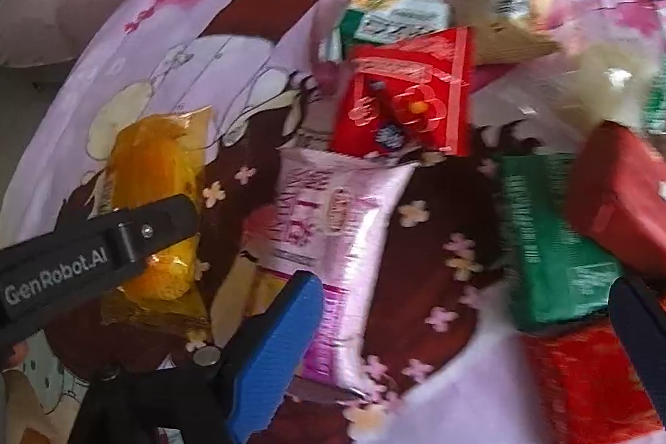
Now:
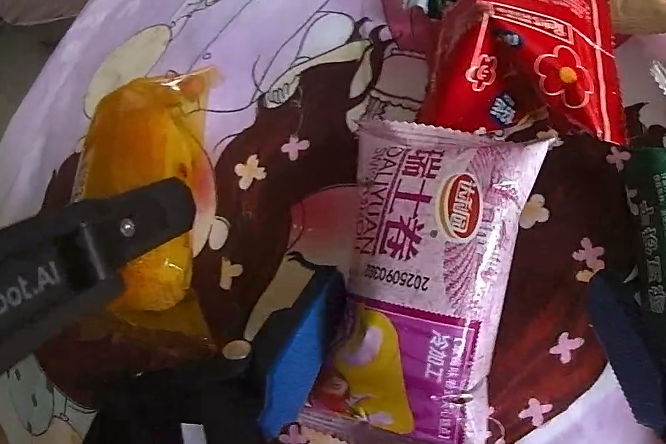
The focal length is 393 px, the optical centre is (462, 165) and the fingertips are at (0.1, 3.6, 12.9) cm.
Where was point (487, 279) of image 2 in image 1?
[353, 261]
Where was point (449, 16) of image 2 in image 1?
[344, 69]
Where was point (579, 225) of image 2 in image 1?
[452, 223]
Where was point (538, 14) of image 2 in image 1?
[403, 62]
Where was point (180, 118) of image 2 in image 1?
[185, 146]
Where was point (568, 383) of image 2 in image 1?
[442, 347]
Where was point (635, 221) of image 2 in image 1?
[497, 217]
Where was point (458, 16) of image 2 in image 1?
[346, 70]
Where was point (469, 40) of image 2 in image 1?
[352, 88]
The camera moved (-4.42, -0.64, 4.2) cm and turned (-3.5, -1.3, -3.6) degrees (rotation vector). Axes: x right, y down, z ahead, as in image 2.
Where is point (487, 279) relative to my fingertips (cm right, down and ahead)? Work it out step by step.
Match in image 1: (353, 261)
Lens distortion: small
Without the rotation = (353, 261) rotated by (3.5, 1.3, 3.6) degrees = (359, 229)
Parallax in x = 359 − 487 = -128 px
Pixels from centre = 359 − 462 = -103 px
Depth = (focal length × move right − pixels from centre × move ahead) ÷ parallax = (393 × (-4.42) − (-103) × 4.2) ÷ (-128) = (-1737.06 − (-432.6)) ÷ (-128) = -1304.46 ÷ (-128) = 10.2 cm
Right of the camera ≈ 0.7 cm
Down from the camera ≈ 3.1 cm
Offset = (right, down, depth) − fingertips = (0.7, 3.1, 10.2) − (0.1, 3.6, 12.9) = (0.6, -0.5, -2.7) cm
If I closed now, would that point be between the fingertips? maybe
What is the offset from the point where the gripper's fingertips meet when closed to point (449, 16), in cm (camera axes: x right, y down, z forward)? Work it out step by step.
Match in image 1: (344, 69)
Lens distortion: too large to triangulate
Depth ≈ 13.2 cm
Right of the camera ≈ -0.5 cm
Down from the camera ≈ -5.3 cm
Offset = (right, down, depth) − fingertips = (-0.5, -5.3, 13.2) − (0.1, 3.6, 12.9) = (-0.6, -8.9, 0.3) cm
If I closed now, would that point be between the fingertips? no
